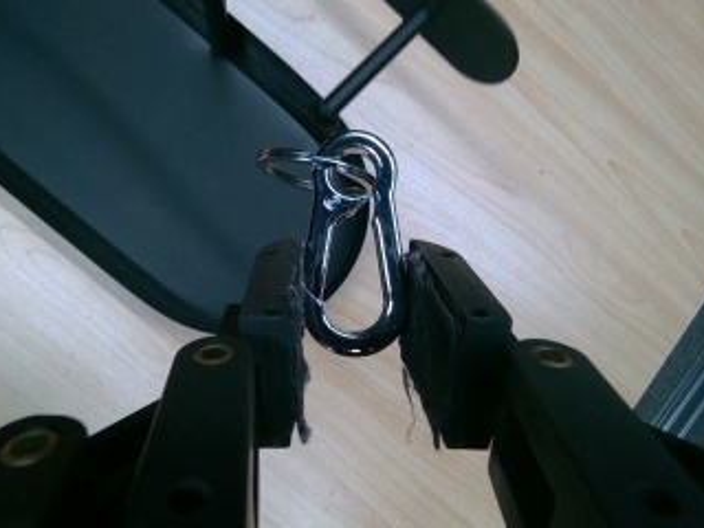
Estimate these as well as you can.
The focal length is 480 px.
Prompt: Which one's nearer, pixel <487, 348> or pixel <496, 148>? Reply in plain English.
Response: Between pixel <496, 148> and pixel <487, 348>, the nearer to the camera turns out to be pixel <487, 348>.

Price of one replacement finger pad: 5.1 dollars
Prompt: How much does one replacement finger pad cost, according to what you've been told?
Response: One replacement finger pad costs 5.1 dollars.

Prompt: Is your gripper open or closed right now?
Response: It is partly open, with its jaws closed around the sides of an object.

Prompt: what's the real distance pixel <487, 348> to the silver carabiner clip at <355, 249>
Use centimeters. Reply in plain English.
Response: The straight-line distance between pixel <487, 348> and the silver carabiner clip at <355, 249> is 23.5 cm.

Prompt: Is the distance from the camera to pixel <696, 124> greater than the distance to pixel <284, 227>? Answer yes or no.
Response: Yes

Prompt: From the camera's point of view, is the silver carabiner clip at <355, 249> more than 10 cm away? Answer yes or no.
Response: Yes

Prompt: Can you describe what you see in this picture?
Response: A shiny metal clip with a ring through one end sits between two black gripper jaws, above a light wood-grain surface with a dark, round-cornered object on it.

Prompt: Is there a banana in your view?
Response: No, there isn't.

